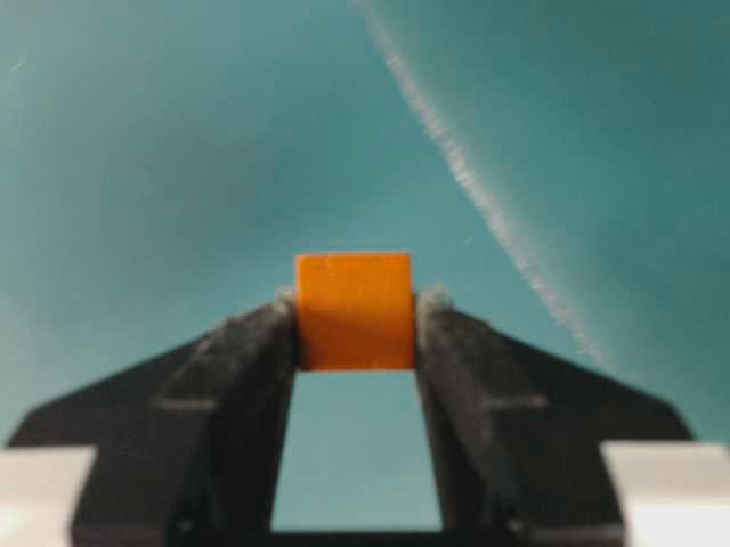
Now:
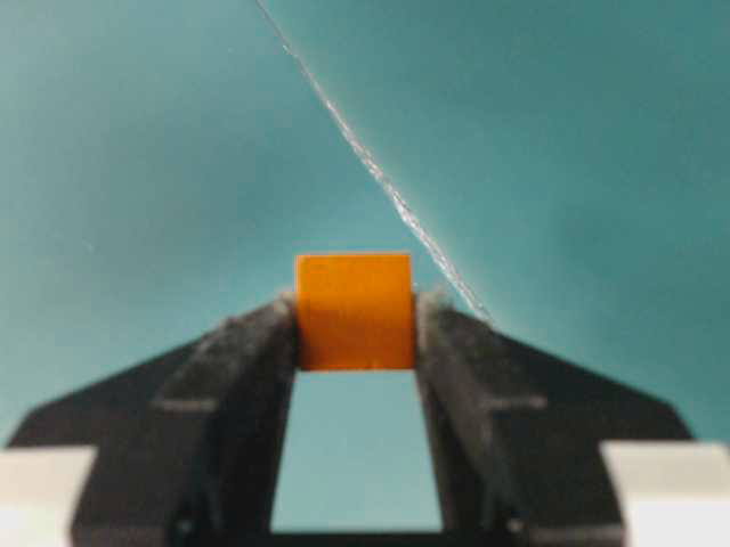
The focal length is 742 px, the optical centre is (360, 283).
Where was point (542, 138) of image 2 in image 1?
[599, 103]
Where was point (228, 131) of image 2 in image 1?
[287, 87]
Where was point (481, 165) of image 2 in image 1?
[538, 128]
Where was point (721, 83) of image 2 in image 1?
out of view
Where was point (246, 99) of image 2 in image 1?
[306, 57]
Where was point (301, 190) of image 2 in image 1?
[357, 148]
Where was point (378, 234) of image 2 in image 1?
[430, 193]
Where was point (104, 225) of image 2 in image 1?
[162, 171]
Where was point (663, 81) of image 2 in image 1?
[721, 53]
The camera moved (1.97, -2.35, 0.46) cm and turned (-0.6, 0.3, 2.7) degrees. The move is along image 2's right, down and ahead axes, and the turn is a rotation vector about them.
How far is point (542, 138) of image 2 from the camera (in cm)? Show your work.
In image 1: (599, 103)
Lens distortion: small
Corrected for the turn = (599, 103) rotated by (0.6, -0.3, -2.7) degrees = (586, 84)
Parallax in y = 84 - 138 = -54 px
Pixels from centre = 84 - 283 = -199 px
Depth = (focal length × move down - pixels from centre × move ahead) / parallax = (742 × (-2.35) - (-199) × 0.46) / (-54) = (-1743.7 - (-91.54)) / (-54) = -1652.16 / (-54) = 30.6 cm
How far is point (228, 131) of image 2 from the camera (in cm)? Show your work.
In image 1: (287, 87)
Lens distortion: small
Corrected for the turn = (287, 87) rotated by (0.6, -0.3, -2.7) degrees = (273, 82)
Parallax in y = 82 - 131 = -49 px
Pixels from centre = 82 - 283 = -201 px
Depth = (focal length × move down - pixels from centre × move ahead) / parallax = (742 × (-2.35) - (-201) × 0.46) / (-49) = (-1743.7 - (-92.46)) / (-49) = -1651.24 / (-49) = 33.7 cm
